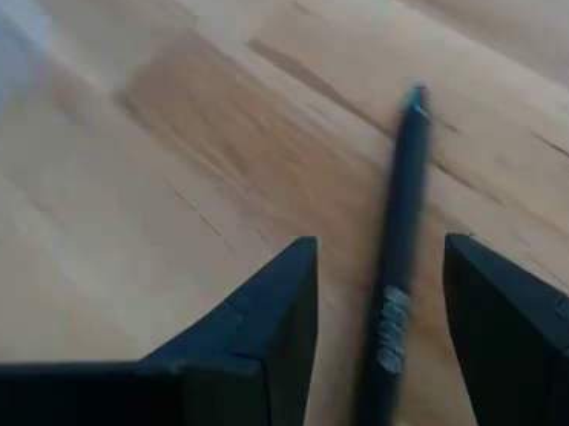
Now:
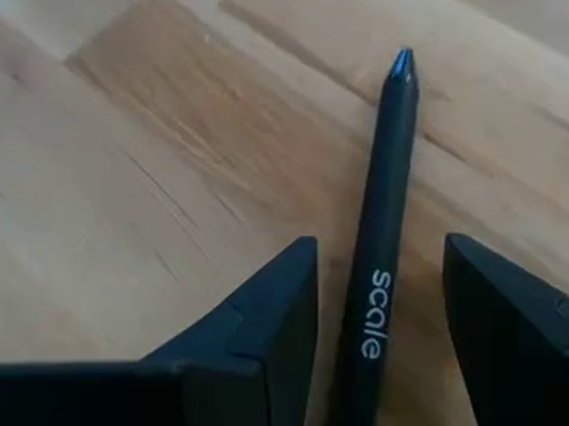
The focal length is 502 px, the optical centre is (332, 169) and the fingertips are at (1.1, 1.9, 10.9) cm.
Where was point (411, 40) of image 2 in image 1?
[425, 75]
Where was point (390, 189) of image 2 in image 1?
[406, 213]
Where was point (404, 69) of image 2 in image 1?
[417, 104]
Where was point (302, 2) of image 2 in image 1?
[324, 40]
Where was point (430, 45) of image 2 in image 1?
[442, 80]
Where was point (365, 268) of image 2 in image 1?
[382, 286]
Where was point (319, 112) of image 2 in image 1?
[341, 144]
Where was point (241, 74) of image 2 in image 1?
[270, 110]
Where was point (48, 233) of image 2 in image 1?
[96, 253]
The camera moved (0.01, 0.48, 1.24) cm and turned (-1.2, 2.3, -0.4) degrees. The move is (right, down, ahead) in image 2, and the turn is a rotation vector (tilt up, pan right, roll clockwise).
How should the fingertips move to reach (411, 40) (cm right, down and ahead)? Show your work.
In image 1: (425, 75)
Lens distortion: small
Without the rotation = (425, 75) rotated by (1.2, -2.3, 0.4) degrees = (405, 65)
Parallax in y = 65 − 40 = 25 px
Pixels from centre = 65 − 169 = -104 px
Depth = (focal length × move down − pixels from centre × move ahead) ÷ parallax = (502 × 0.48 − (-104) × 1.24) ÷ 25 = (240.96 − (-128.96)) ÷ 25 = 369.92 ÷ 25 = 14.8 cm
Right of the camera = (x − centre x) × depth ÷ focal length = (411 − 332) × 14.8 ÷ 502 = 2.3 cm
Down from the camera = (y − centre y) × depth ÷ focal length = (40 − 169) × 14.8 ÷ 502 = -3.8 cm
Offset = (right, down, depth) − fingertips = (2.3, -3.8, 14.8) − (1.1, 1.9, 10.9) = (1.2, -5.7, 3.9) cm
Would closing now pinch that exact spot? no
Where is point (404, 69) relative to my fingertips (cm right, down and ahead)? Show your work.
In image 1: (417, 104)
Lens distortion: small
Without the rotation = (417, 104) rotated by (1.2, -2.3, 0.4) degrees = (397, 94)
Parallax in y = 94 − 69 = 25 px
Pixels from centre = 94 − 169 = -75 px
Depth = (focal length × move down − pixels from centre × move ahead) ÷ parallax = (502 × 0.48 − (-75) × 1.24) ÷ 25 = (240.96 − (-93)) ÷ 25 = 333.96 ÷ 25 = 13.4 cm
Right of the camera = (x − centre x) × depth ÷ focal length = (404 − 332) × 13.4 ÷ 502 = 1.9 cm
Down from the camera = (y − centre y) × depth ÷ focal length = (69 − 169) × 13.4 ÷ 502 = -2.7 cm
Offset = (right, down, depth) − fingertips = (1.9, -2.7, 13.4) − (1.1, 1.9, 10.9) = (0.8, -4.6, 2.5) cm
Would closing now pinch that exact spot? no
